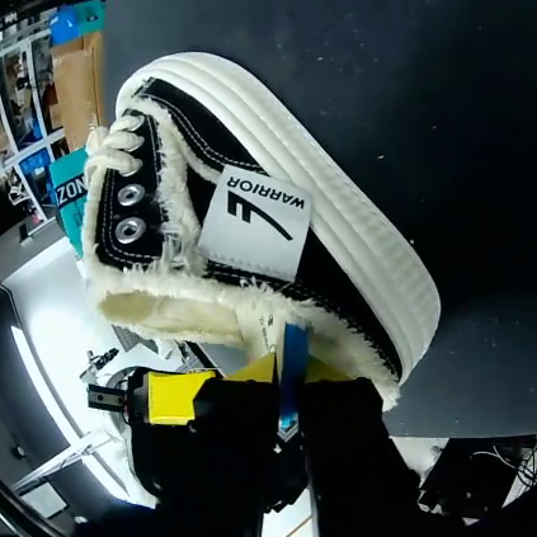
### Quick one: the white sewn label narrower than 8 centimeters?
Yes

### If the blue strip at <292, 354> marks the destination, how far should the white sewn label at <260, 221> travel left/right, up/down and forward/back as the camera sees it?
Right: 1.1 centimeters, down: 4.9 centimeters, forward: 0.3 centimeters

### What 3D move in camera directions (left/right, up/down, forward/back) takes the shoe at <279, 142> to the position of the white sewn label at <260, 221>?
Left: 0.6 centimeters, down: 3.5 centimeters, back: 1.4 centimeters

